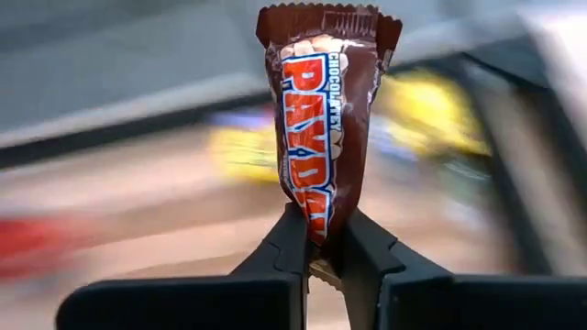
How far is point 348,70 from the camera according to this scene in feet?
0.270

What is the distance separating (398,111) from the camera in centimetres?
24.4

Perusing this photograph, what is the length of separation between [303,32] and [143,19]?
0.378 metres

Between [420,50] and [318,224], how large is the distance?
240mm

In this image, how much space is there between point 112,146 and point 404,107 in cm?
28.7

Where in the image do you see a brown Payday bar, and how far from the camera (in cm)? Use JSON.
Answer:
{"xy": [320, 119], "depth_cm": 8.4}

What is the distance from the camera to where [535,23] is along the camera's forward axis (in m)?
0.253

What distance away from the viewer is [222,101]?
28.7 centimetres

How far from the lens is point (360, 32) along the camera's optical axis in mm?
84

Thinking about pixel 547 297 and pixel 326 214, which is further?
pixel 326 214

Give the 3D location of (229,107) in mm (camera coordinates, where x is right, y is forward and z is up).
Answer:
(-67, 286, 55)

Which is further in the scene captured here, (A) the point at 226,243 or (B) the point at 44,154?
(B) the point at 44,154

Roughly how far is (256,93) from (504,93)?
21.2cm

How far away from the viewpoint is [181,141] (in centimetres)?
29.3

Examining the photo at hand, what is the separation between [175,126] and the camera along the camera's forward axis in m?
0.294

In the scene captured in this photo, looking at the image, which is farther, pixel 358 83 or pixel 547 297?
pixel 358 83

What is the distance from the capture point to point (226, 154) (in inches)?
11.05

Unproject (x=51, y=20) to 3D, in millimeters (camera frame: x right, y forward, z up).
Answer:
(-336, 400, 196)
